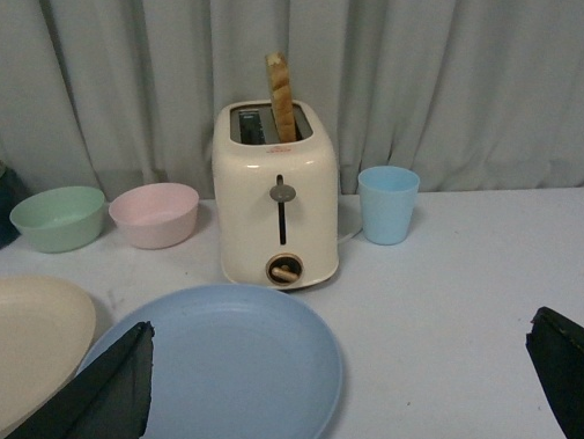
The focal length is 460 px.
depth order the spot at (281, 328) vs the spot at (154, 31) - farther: spot at (154, 31)
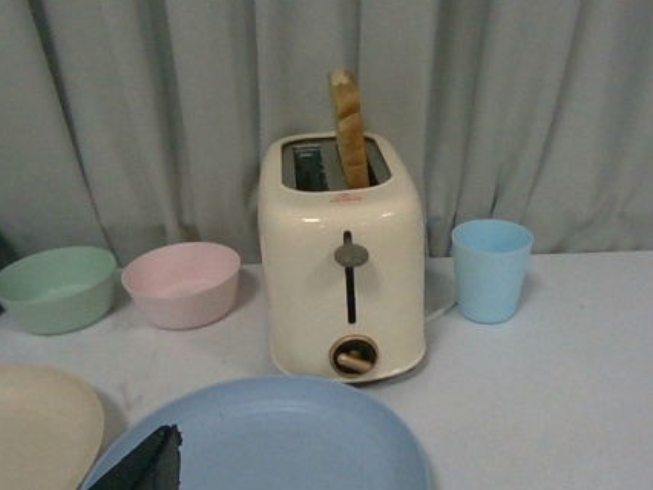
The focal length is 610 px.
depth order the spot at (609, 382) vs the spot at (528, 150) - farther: spot at (528, 150)
